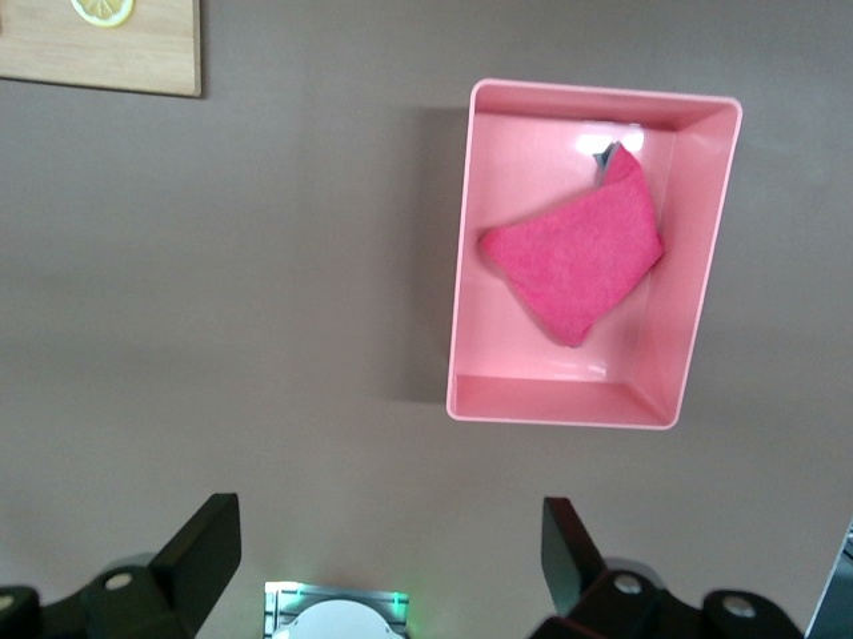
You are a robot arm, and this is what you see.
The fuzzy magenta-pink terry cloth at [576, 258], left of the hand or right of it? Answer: Right.
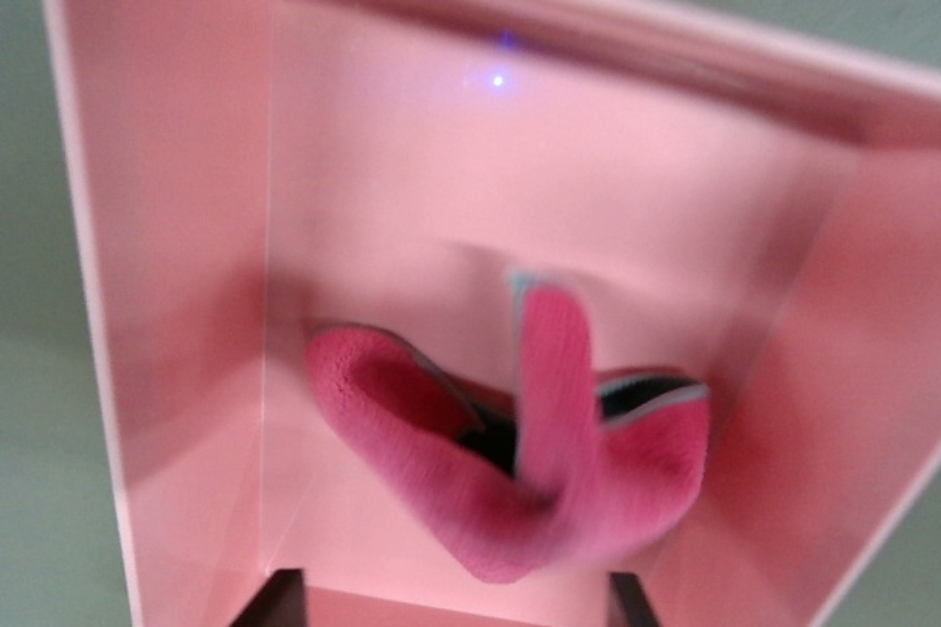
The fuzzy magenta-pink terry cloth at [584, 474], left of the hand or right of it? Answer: Right.
